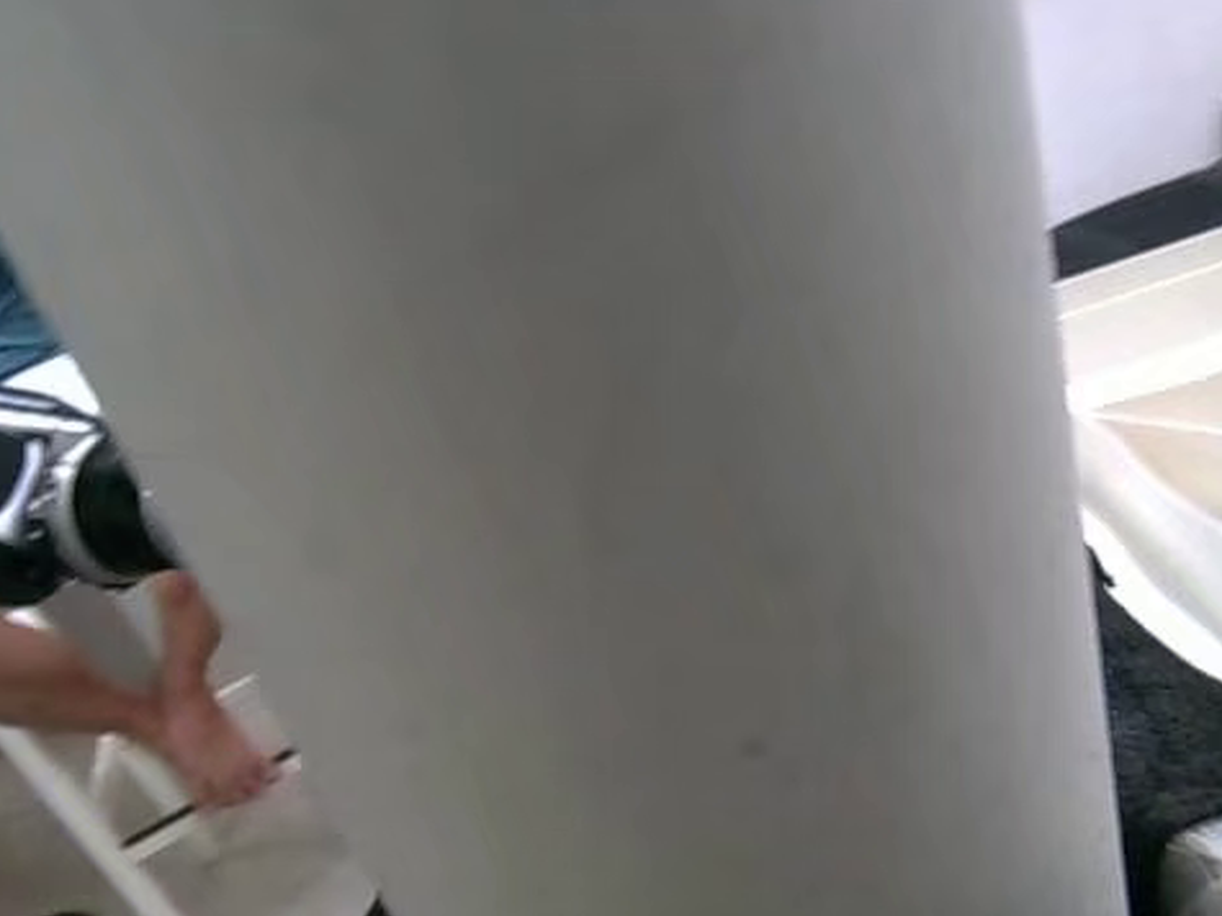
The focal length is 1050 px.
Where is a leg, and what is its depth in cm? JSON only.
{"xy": [690, 485], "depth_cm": 4.8}
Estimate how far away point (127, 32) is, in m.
0.041
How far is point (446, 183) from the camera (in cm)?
4.2
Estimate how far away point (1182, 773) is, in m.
0.069
